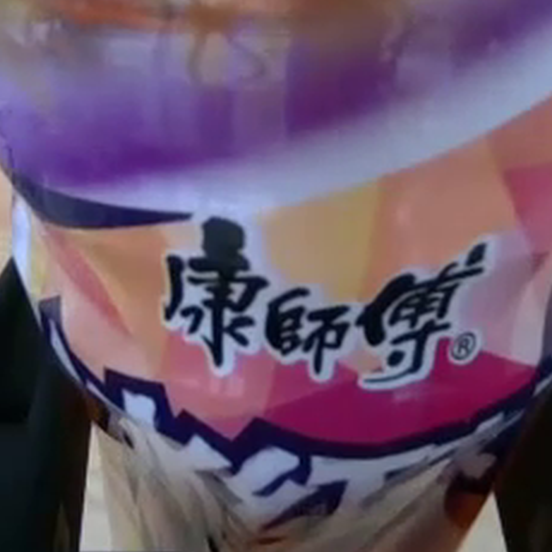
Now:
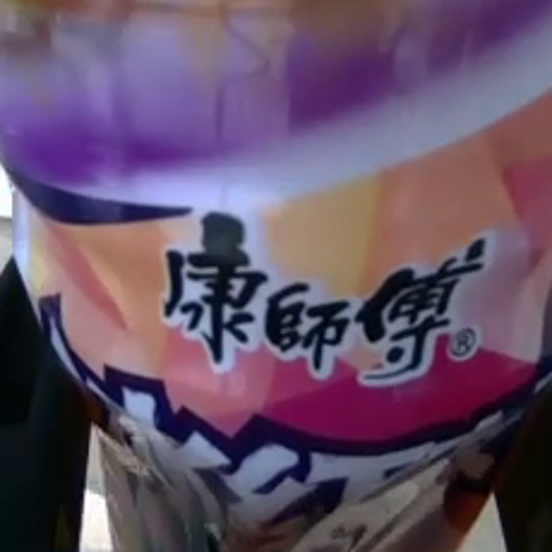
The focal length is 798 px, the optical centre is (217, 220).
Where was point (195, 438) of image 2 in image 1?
on the gripper
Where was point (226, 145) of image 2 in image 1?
moved
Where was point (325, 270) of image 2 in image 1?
moved
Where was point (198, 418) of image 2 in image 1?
on the gripper
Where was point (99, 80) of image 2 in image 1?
moved
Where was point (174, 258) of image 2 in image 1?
moved
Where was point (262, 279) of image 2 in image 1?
moved
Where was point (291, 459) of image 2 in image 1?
moved
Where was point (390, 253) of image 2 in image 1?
moved
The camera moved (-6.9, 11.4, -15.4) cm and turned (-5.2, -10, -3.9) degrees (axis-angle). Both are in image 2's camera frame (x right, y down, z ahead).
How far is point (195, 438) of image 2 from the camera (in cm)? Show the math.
In image 1: it moves with the camera, so can't triangulate
Depth ≈ 7.7 cm
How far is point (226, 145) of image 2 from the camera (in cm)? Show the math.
In image 1: it moved, so can't triangulate
Depth ≈ 6.0 cm
